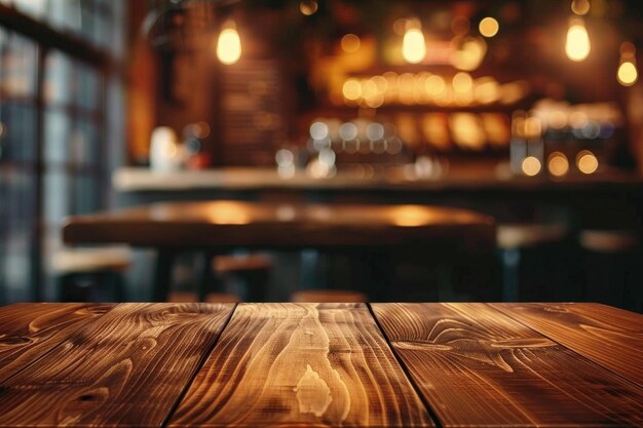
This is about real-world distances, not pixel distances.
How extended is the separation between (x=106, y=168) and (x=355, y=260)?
9.76 ft

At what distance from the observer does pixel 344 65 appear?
276 inches

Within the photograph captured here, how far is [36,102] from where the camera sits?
3.88m

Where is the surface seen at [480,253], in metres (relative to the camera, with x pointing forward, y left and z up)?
(2.37, -0.54, -0.13)

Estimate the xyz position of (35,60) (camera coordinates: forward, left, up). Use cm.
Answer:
(384, 156, 84)

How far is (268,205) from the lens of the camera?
357 cm

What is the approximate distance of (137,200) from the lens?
4.96m

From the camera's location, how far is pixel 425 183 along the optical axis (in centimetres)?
463

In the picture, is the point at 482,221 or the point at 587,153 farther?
the point at 587,153

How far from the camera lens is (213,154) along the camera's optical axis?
7.07 meters

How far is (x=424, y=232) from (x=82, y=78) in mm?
3213

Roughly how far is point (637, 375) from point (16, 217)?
11.6ft

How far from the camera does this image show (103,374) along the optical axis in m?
0.76

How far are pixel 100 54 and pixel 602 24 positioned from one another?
13.7ft

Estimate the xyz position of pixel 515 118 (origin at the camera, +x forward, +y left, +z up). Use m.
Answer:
(6.88, -1.90, 0.94)

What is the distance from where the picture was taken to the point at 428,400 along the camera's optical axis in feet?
2.21

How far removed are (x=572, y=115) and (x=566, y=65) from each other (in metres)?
0.56

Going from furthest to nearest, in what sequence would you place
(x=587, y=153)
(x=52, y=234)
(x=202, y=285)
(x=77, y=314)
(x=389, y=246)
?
(x=587, y=153) > (x=52, y=234) > (x=202, y=285) > (x=389, y=246) > (x=77, y=314)

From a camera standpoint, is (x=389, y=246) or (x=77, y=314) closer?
(x=77, y=314)

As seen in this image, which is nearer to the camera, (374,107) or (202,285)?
(202,285)

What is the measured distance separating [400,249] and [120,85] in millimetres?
3451

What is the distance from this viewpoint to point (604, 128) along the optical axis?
668cm

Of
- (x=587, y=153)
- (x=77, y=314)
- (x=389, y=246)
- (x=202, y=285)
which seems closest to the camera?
(x=77, y=314)
